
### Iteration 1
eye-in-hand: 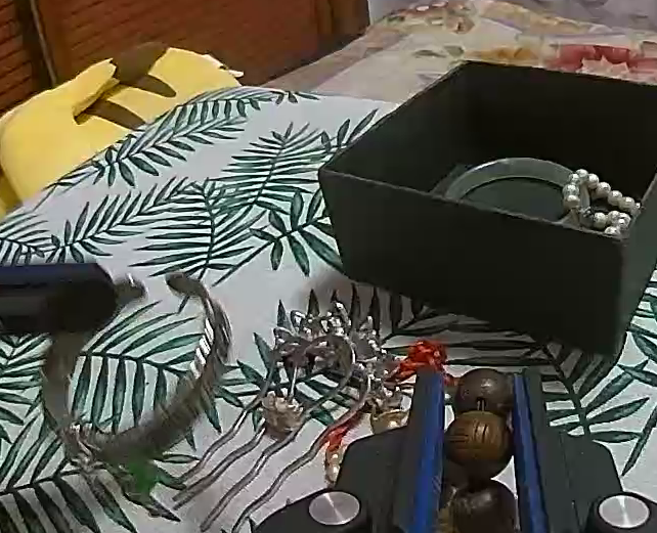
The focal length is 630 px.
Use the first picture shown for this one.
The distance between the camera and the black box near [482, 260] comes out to 22 cm.

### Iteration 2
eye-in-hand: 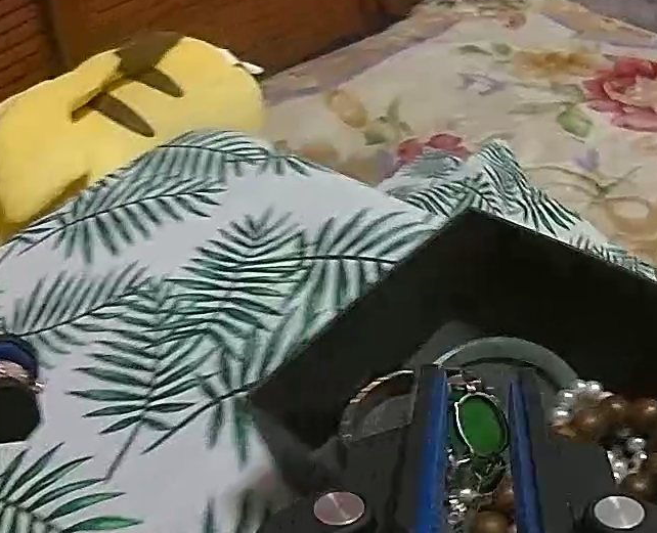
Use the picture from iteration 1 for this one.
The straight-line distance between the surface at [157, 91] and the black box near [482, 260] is 66 cm.
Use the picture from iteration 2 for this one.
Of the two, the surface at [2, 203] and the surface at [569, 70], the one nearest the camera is the surface at [2, 203].
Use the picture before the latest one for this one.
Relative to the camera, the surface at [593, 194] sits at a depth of 28 cm.
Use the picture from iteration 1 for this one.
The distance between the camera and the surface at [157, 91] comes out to 78 cm.
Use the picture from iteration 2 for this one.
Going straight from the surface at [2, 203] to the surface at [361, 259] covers 45 cm.
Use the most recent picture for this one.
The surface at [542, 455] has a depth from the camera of 9 cm.
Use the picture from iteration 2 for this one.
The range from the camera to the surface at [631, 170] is 82 cm.
